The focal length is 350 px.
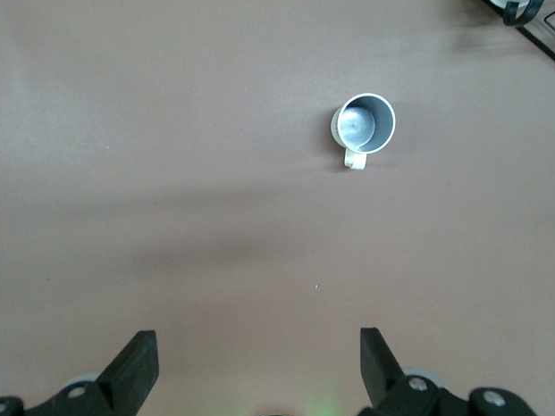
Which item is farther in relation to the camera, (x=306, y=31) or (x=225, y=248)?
(x=225, y=248)

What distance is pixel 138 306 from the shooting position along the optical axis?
2.143ft

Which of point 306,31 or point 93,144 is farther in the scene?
point 93,144

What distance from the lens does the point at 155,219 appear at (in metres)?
0.618

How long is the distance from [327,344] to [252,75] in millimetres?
507

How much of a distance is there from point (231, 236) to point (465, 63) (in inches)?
19.10

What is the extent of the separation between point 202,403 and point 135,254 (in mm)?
333

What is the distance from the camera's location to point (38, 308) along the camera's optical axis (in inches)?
25.93

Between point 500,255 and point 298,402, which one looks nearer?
point 500,255

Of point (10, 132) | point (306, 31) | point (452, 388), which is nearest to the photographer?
point (306, 31)

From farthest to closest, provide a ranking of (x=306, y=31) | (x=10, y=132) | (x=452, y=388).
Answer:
1. (x=452, y=388)
2. (x=10, y=132)
3. (x=306, y=31)

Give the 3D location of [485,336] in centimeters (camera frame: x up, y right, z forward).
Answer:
(-24.6, 39.9, 65.0)

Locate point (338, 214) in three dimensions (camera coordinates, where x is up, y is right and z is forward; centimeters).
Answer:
(-1.2, 10.7, 60.9)

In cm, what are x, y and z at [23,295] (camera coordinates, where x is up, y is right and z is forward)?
(-16.5, -47.9, 65.4)

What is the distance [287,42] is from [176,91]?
0.197m

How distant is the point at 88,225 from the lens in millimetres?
624

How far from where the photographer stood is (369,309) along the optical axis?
0.644 m

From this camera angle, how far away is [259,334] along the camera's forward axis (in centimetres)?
65.9

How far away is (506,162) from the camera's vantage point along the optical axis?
0.581m

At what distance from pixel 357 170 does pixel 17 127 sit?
0.585 meters

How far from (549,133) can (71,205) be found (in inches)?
32.84

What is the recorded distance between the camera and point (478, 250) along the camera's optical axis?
0.615 meters

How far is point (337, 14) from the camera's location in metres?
0.540
